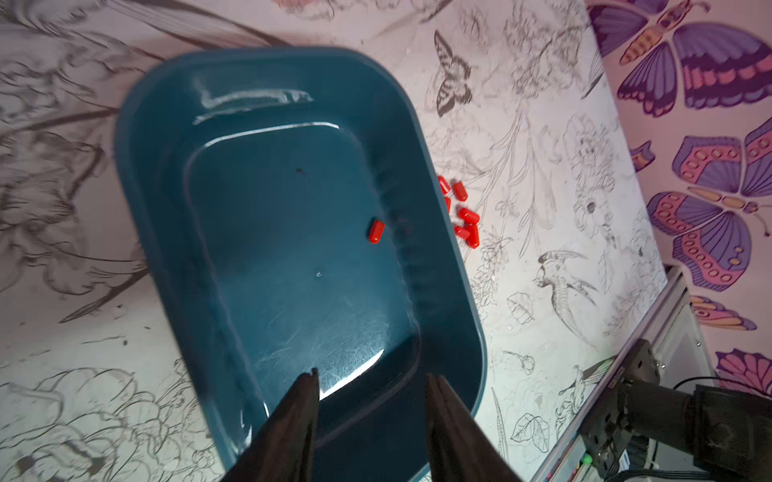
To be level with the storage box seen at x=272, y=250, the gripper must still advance 11 centimeters.
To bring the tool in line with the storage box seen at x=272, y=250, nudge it left.
